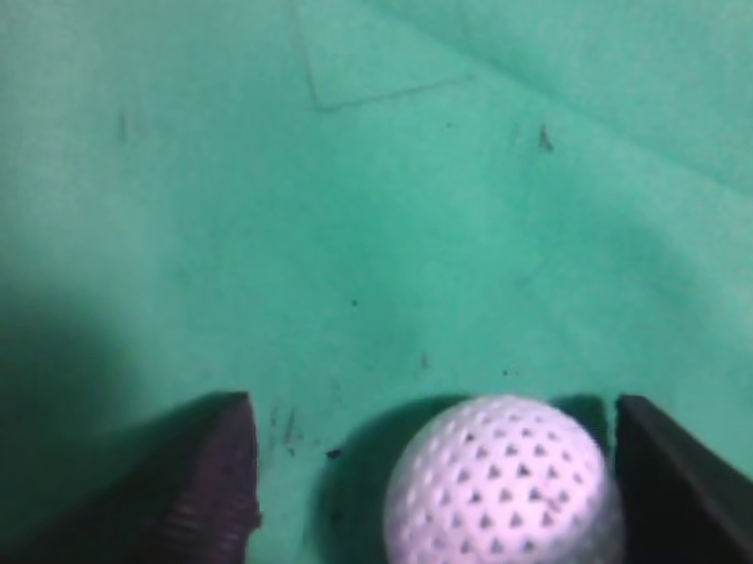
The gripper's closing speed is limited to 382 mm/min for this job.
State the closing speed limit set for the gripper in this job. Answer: 382 mm/min
Sideways distance, fingertips to the ball @ x=503, y=501? Use a full sentence. Answer: Compared with the fingertips, the ball @ x=503, y=501 sits off to the side by 1.1 cm right.
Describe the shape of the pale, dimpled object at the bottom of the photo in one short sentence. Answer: It is round like a ball.
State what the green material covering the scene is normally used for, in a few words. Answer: Covering a surface
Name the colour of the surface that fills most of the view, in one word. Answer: Green
